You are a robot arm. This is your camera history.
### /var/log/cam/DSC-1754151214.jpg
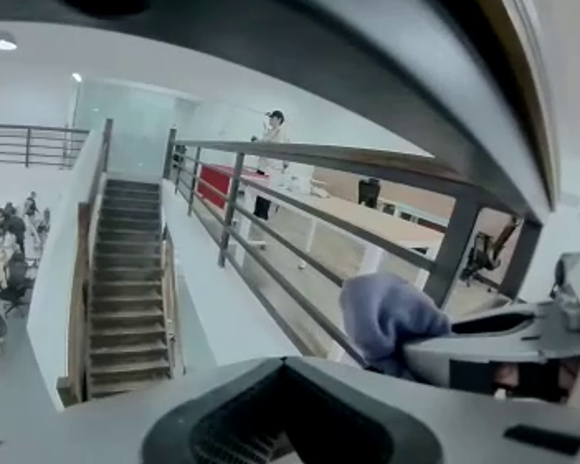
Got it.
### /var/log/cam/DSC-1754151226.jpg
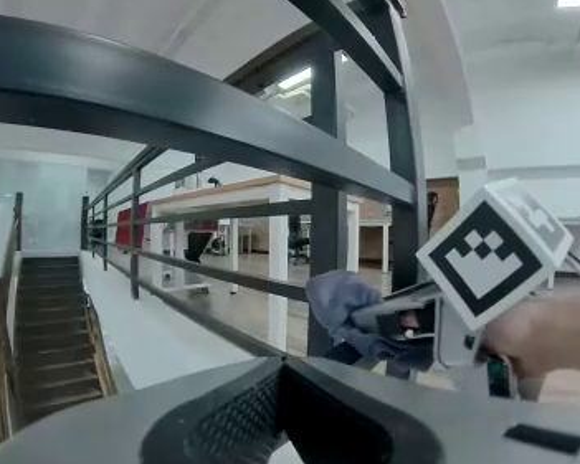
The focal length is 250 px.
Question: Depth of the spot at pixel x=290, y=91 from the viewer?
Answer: Approximately 388.9 centimetres.

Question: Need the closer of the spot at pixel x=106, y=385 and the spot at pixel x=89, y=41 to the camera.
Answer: The spot at pixel x=89, y=41, I think.

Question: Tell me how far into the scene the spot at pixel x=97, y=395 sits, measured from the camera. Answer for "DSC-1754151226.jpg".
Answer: Estimated at 256.0 centimetres.

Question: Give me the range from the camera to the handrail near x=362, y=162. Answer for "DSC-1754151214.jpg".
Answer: Its depth is about 75.2 centimetres.

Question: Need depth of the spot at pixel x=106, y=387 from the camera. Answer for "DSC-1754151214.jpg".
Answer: I'd say 273.3 centimetres.

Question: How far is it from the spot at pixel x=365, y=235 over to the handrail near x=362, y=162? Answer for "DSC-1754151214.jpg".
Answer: Around 22.9 centimetres.

